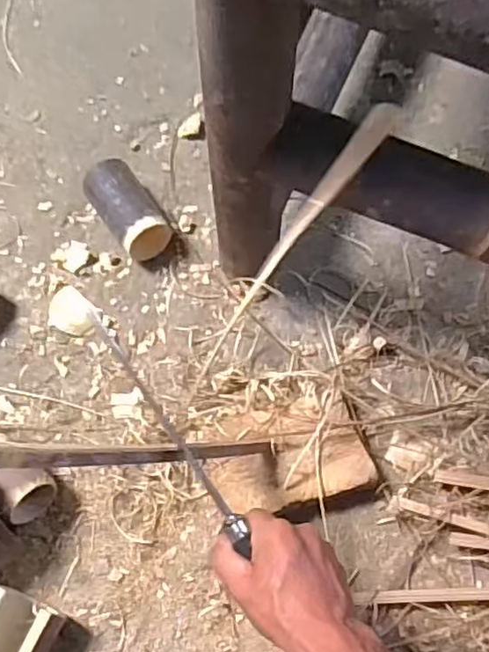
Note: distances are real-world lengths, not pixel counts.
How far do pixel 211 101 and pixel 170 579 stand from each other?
0.453 m

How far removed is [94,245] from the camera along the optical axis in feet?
2.626

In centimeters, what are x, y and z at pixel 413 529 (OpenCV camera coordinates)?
(18.4, 22.1, 63.2)

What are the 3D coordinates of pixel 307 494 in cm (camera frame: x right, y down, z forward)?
(6.7, 18.0, 62.4)

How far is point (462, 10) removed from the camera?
1.238ft

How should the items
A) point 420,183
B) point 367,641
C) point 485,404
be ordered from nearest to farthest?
point 367,641, point 420,183, point 485,404

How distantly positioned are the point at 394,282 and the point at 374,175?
0.801 feet

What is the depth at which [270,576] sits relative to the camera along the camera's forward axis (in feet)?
1.301

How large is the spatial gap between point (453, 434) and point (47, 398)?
0.464m

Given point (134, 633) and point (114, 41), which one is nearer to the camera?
point (134, 633)

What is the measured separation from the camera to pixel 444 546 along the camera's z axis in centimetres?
63.0

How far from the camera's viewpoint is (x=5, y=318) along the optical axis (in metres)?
0.764

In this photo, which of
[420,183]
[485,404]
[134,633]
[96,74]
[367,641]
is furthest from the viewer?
[96,74]

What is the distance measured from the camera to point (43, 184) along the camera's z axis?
83.4cm

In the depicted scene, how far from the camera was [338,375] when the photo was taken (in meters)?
0.702

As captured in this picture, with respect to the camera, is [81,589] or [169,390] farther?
[169,390]

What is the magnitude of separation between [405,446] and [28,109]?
0.633 m

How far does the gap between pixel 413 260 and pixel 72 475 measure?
471 millimetres

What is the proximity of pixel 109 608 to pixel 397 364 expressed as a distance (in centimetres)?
42.3

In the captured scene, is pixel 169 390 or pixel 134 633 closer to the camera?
pixel 134 633

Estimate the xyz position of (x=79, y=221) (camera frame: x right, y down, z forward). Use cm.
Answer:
(-19.9, -11.3, 81.4)

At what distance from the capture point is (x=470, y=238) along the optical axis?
20.60 inches

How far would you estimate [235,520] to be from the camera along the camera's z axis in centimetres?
44.3
